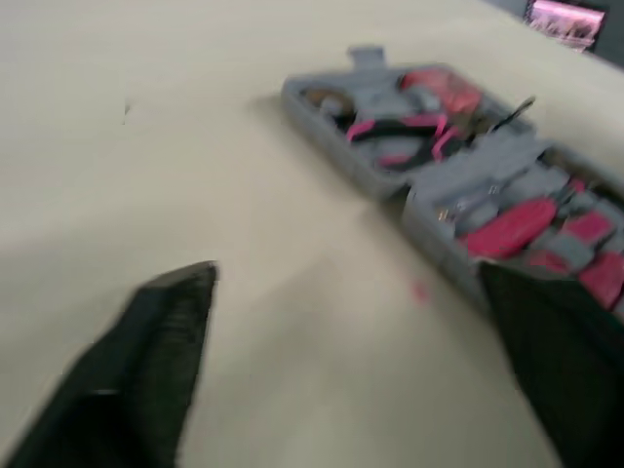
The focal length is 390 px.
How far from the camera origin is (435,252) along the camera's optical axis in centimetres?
19.5

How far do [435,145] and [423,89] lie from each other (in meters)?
0.084

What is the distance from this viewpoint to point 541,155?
0.292 meters

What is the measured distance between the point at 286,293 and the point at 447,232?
87mm

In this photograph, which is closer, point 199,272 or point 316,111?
point 199,272

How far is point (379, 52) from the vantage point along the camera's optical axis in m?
0.315

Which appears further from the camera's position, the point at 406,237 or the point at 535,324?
the point at 406,237

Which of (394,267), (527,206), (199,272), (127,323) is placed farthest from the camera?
(527,206)

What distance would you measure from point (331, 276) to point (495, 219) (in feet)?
0.351

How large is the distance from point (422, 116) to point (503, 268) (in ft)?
0.701

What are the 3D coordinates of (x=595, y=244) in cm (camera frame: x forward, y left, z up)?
(22.4, -16.6, -0.4)

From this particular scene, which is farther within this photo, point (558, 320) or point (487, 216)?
point (487, 216)

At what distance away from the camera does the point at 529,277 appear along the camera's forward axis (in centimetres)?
7.9

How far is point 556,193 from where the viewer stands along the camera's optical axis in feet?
0.850

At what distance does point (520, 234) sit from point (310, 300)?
126mm

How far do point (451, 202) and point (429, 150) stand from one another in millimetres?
48

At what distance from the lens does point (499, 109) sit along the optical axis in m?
0.326

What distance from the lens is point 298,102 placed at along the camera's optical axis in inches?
9.48

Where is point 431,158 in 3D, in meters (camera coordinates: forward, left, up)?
(0.240, -0.073, 0.050)

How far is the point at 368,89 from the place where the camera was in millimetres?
290

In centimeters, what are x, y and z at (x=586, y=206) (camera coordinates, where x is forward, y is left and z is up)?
(25.4, -18.2, 2.1)

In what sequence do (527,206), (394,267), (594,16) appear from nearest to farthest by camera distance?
(394,267), (527,206), (594,16)

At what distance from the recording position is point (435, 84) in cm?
31.8
